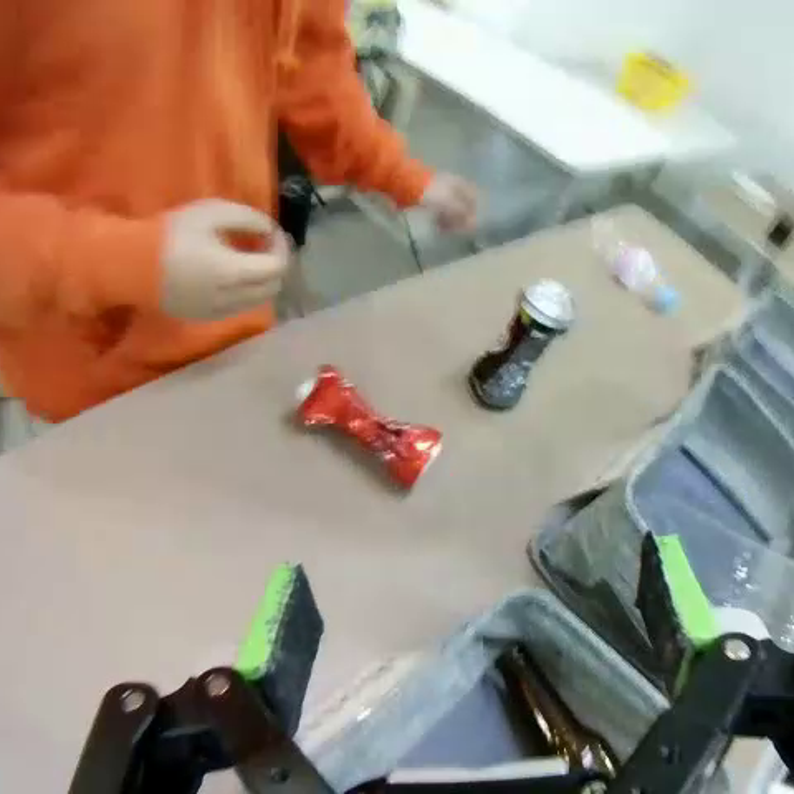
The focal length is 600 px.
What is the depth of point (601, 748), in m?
0.34
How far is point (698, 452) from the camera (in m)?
0.62
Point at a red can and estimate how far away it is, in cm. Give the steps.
Location: (368, 430)
Endpoints: (303, 385), (427, 464)
Span in pixels = sqrt((427 - 303)**2 + (464 - 385)**2) = 147 px
Actual span ~ 11.8 cm
Distance from the camera = focal length * actual span / span in pixels = 600 * 11.8 / 147 = 48.2 cm
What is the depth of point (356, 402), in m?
0.47
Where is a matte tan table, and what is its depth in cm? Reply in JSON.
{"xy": [136, 497], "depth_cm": 40.1}
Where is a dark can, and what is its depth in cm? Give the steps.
Location: (520, 343)
Endpoints: (482, 405), (561, 285)
Span in pixels = sqrt((561 - 482)**2 + (405 - 285)**2) = 144 px
Actual span ~ 13.6 cm
Distance from the camera = focal length * actual span / span in pixels = 600 * 13.6 / 144 = 56.7 cm
